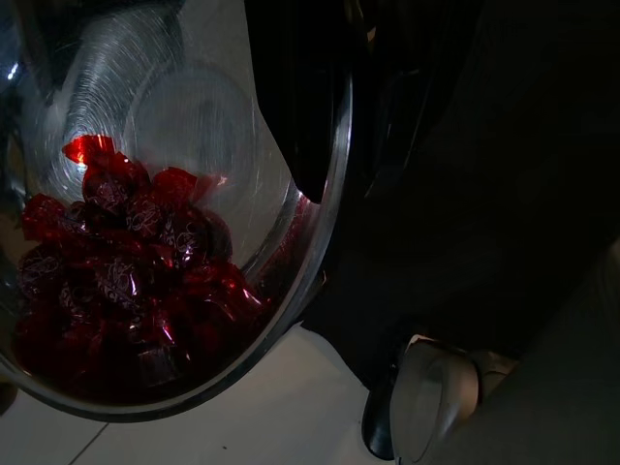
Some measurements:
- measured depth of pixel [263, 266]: 13 cm
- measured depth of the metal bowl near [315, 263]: 10 cm
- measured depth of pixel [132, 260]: 18 cm
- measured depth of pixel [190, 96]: 15 cm
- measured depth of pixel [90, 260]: 18 cm
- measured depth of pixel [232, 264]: 14 cm
